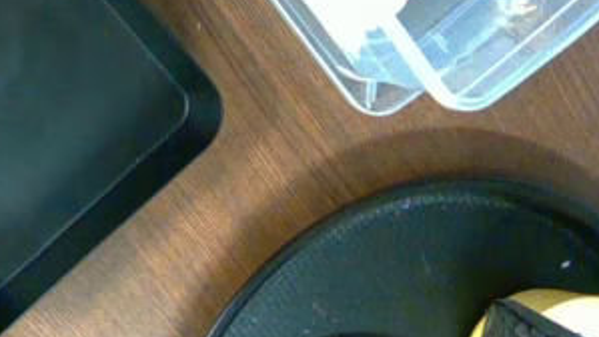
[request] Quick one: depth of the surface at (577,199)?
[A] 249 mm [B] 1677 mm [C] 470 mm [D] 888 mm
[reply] [C]
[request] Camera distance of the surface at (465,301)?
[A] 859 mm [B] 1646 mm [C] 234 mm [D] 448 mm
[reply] [D]
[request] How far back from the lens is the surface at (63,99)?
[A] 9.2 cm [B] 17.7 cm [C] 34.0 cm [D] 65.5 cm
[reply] [C]
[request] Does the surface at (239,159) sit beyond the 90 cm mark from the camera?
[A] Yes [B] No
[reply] [B]
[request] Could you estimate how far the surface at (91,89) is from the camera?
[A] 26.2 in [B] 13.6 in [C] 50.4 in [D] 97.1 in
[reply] [B]
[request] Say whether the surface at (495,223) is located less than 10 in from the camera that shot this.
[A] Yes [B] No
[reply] [B]
